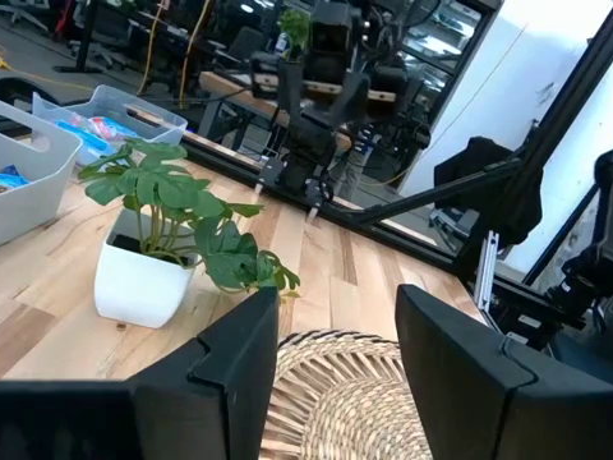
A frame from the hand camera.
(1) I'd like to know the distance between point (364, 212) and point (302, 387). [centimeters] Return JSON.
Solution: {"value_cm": 52}
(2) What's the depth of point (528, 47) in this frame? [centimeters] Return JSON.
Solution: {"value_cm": 405}
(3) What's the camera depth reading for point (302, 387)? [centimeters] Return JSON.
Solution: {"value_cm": 32}
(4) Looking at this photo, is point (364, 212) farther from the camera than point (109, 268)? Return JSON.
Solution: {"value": true}
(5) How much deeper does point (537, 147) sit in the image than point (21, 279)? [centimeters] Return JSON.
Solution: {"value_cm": 39}
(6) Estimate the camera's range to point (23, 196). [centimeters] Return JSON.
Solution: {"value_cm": 33}
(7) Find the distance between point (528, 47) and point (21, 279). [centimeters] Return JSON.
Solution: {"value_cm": 480}
